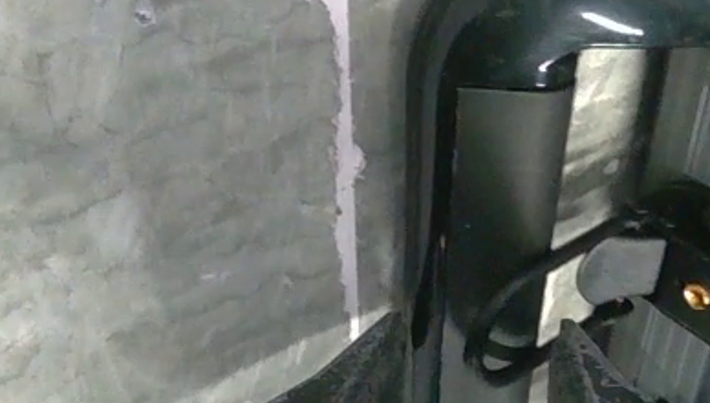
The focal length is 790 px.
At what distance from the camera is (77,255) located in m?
0.121

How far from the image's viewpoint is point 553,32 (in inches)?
4.59

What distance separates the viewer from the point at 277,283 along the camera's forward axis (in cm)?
14.2

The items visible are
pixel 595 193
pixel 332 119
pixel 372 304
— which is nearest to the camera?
pixel 332 119

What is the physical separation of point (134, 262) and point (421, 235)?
0.047 metres

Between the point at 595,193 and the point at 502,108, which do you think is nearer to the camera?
the point at 502,108

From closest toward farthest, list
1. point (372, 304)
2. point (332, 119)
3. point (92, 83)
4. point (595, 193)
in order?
point (92, 83), point (332, 119), point (372, 304), point (595, 193)

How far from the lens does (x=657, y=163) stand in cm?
16.2

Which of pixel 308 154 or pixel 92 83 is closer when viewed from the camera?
pixel 92 83

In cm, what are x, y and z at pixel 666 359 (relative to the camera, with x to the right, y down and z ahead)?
(7.3, 3.7, 17.4)

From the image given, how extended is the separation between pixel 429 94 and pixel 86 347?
6.5cm

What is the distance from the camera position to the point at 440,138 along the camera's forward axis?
0.419ft

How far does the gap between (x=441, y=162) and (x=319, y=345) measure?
0.047 meters

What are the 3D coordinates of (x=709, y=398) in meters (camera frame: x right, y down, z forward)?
(0.079, 0.044, 0.166)

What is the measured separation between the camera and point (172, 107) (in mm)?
117

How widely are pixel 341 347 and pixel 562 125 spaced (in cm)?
6.3

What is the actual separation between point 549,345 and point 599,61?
0.059m

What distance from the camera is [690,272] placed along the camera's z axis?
14.8 cm

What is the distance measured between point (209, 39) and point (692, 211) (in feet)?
0.321

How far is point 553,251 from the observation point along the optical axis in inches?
5.63

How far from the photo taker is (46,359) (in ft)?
0.413

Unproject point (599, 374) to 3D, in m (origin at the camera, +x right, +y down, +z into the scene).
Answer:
(0.034, 0.024, 0.105)
